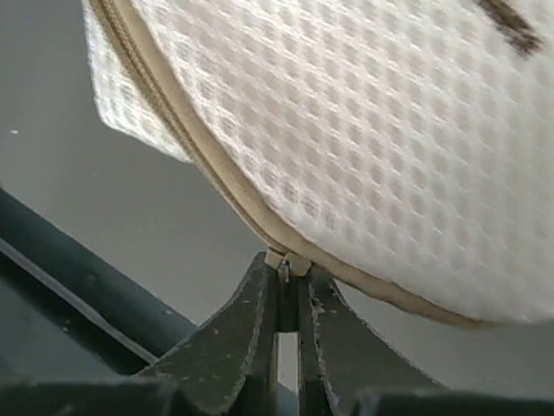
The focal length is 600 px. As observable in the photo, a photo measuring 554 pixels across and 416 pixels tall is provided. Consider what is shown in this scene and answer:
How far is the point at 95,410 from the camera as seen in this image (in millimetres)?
34

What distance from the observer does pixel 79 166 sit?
25.1 centimetres

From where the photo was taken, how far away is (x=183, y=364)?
0.269 ft

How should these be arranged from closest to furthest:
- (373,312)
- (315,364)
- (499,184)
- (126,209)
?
(315,364)
(499,184)
(373,312)
(126,209)

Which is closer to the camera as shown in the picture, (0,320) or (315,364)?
(315,364)

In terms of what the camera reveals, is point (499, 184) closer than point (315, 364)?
No

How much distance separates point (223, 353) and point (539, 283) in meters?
0.058

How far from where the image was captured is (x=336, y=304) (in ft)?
0.349

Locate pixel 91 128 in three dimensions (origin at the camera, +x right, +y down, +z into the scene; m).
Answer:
(-0.074, -0.032, 0.244)

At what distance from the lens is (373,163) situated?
0.111 meters

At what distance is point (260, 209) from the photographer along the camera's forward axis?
122 millimetres

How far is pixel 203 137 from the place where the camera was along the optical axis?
4.65 inches

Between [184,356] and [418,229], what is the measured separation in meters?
0.050

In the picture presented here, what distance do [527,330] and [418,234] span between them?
77mm

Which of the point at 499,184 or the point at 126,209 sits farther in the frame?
the point at 126,209

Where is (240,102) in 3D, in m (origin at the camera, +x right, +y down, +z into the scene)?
(-0.007, -0.021, 0.117)

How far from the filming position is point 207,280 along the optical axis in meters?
0.225

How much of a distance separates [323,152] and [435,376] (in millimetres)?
102

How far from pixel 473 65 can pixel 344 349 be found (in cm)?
5.0

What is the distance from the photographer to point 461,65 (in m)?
0.098

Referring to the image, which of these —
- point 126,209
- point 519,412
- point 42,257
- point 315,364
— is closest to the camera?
point 519,412

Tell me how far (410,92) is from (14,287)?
0.789ft

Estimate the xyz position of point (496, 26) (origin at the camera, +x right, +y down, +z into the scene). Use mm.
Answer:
(35, -29, 93)
